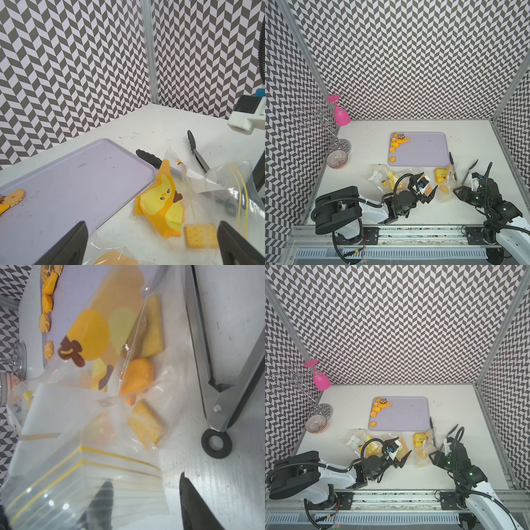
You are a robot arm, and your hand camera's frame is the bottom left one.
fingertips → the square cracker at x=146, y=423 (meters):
0.070
